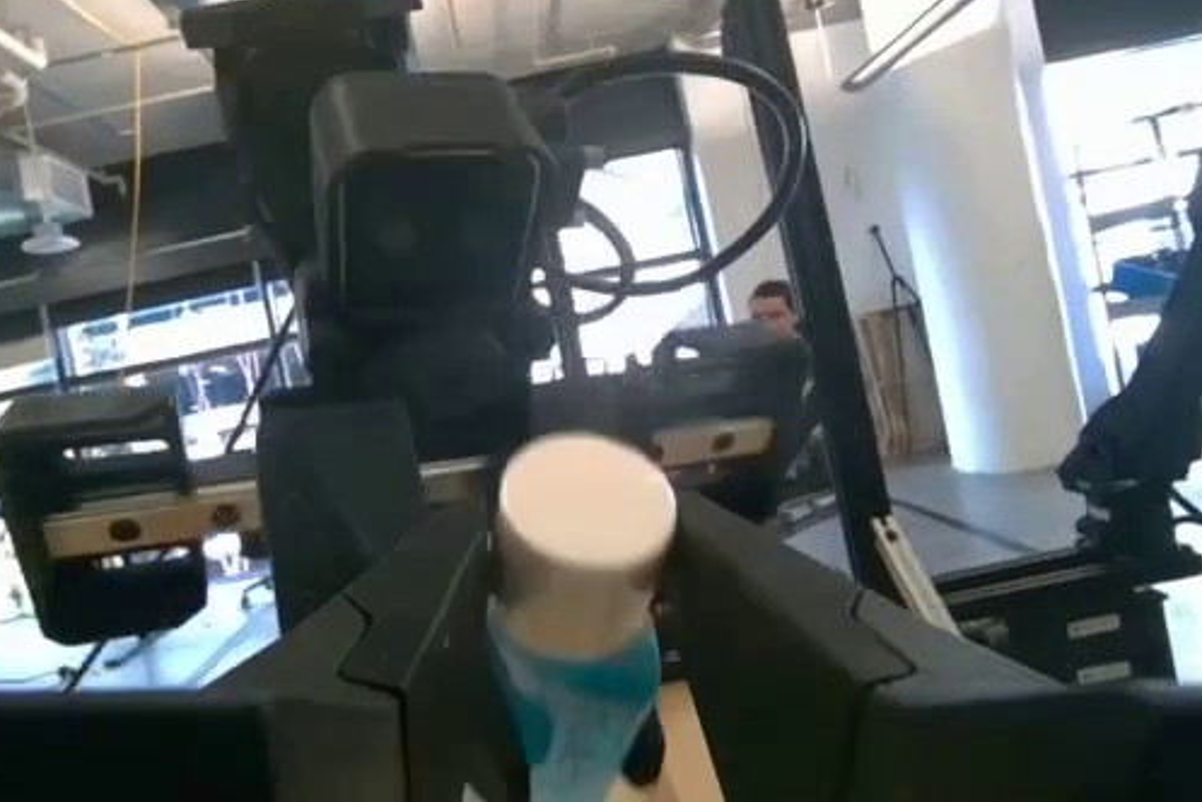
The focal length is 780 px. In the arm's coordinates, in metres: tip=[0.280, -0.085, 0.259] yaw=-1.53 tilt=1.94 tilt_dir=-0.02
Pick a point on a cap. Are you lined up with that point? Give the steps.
Cap: pixel (585, 508)
Going straight down, the gripper lands at: (616, 700)
Offset right in the picture ≈ -0.001 m
Offset up in the picture ≈ -0.015 m, ignoring height (the point only appears above the landing spot because of the viewpoint)
Picture right, in the arm's axes = (cos(yaw), sin(yaw)) = (cos(-1.53), sin(-1.53)) = (0.041, -0.999)
Picture up, in the arm's axes = (-sin(yaw), cos(yaw)) = (0.999, 0.041)
Move = offset right * picture right + offset up * picture up = -0.001 * (0.041, -0.999) + (-0.015) * (0.999, 0.041) = (-0.015, 0.000) m
Target = tip + move = (0.280, -0.085) + (-0.015, 0.000) = (0.265, -0.085) m
Distance to move = sqrt((-0.015)^2 + 0.000^2) = 0.015 m
Lined up (within 0.02 m)? 0.015 < 0.02, so yes
